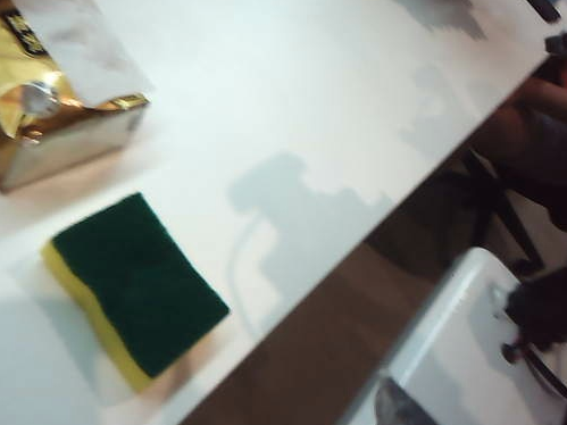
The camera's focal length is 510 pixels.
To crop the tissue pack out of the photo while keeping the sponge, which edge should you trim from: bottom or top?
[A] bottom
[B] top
[B]
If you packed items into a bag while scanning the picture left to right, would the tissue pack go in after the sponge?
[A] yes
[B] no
[B]
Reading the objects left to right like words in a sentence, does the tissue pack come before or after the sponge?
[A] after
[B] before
[B]
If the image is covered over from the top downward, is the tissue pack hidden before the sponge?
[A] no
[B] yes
[B]
